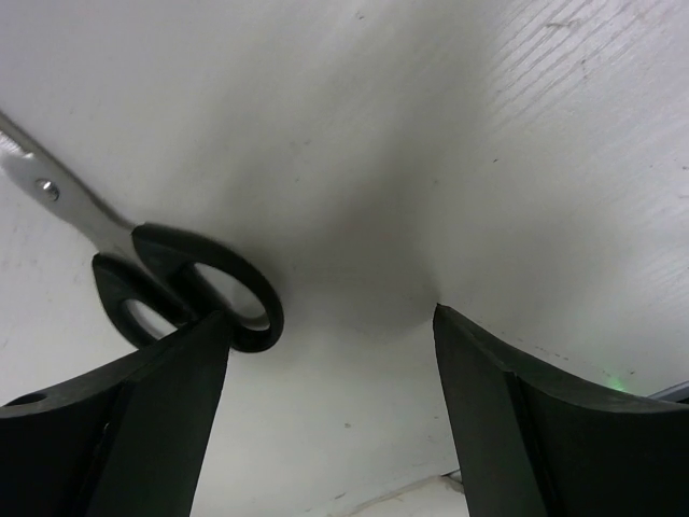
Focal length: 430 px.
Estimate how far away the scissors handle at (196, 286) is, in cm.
14.7
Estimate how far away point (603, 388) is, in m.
0.077
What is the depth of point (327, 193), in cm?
12.8
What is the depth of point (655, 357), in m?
0.167
